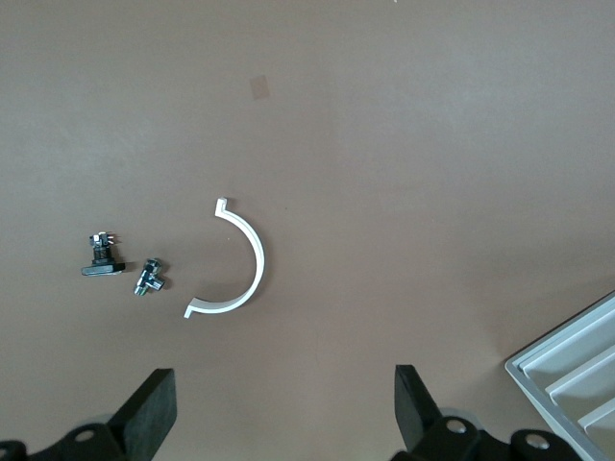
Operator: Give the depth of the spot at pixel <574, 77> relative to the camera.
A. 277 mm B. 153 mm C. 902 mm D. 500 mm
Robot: D.
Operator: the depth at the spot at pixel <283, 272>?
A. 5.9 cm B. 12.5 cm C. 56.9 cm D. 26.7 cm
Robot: C.
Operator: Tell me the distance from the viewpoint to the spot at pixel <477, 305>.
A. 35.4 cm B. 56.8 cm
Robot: B.
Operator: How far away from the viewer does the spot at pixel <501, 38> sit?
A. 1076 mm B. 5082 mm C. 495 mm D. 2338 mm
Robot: C.
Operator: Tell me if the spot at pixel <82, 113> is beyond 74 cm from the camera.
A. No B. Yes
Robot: A.
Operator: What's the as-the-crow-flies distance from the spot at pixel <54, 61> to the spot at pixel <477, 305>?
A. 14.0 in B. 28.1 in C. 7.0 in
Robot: B.
